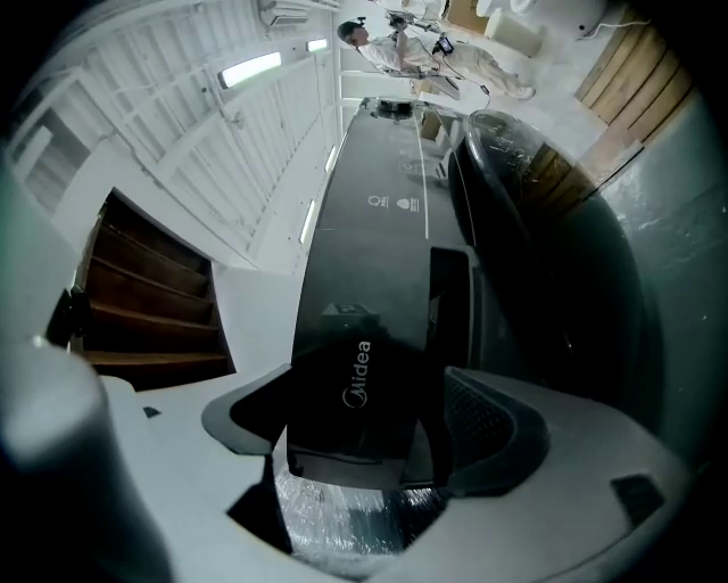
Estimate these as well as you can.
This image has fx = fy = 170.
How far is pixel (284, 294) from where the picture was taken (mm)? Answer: Maybe 1571 millimeters.
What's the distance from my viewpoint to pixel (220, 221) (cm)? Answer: Roughly 163.9 centimeters.
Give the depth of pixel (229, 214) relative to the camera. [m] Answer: Looks like 1.762 meters.
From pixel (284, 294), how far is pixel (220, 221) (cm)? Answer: About 131.1 centimeters apart.
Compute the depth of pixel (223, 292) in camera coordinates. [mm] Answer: 1479 millimeters or so.
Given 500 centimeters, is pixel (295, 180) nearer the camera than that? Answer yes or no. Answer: yes
